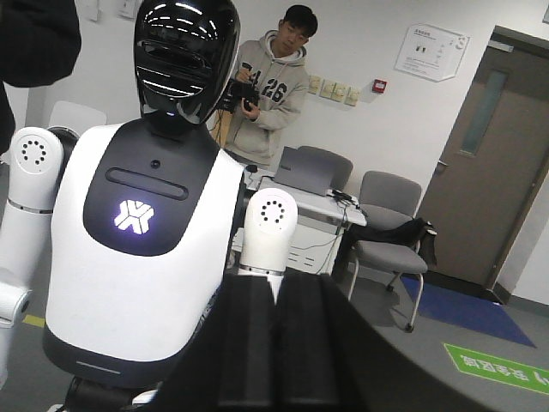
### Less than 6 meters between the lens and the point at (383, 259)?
yes

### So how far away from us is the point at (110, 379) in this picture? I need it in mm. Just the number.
715

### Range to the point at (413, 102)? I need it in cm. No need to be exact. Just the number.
335

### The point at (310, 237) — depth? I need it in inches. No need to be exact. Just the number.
92

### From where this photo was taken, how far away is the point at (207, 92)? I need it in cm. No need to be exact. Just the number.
67

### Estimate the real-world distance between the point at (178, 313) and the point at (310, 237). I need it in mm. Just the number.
1666

